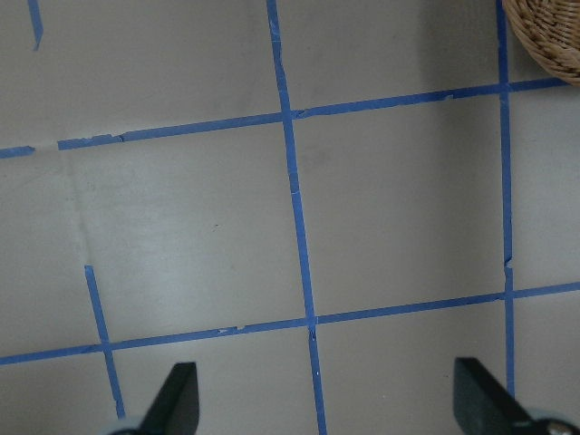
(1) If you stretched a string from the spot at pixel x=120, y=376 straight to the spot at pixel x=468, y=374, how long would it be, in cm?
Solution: 48.1
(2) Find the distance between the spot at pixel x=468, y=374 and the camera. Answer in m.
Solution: 0.133
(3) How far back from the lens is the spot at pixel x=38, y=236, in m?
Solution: 0.471
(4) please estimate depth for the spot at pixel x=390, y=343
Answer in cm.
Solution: 50.6
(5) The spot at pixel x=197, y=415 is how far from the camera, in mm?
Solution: 145
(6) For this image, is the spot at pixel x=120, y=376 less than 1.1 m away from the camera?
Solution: yes
